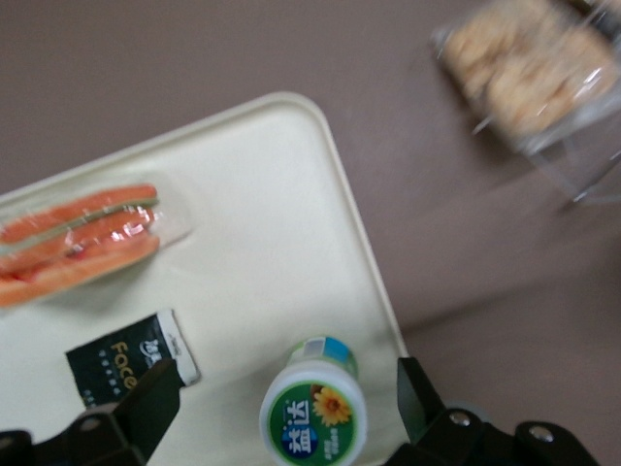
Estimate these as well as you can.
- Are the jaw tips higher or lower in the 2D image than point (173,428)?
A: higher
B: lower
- A
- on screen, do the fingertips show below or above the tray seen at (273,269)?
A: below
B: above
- A
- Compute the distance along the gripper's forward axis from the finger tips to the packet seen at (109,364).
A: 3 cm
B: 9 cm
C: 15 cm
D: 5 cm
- B
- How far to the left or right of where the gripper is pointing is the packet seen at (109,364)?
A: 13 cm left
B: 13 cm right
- A
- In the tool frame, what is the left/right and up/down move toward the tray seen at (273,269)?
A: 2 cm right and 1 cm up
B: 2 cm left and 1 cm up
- B
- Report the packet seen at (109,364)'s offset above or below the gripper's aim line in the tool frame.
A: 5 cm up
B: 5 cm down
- B
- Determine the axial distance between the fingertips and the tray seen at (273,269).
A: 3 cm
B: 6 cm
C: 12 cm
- C
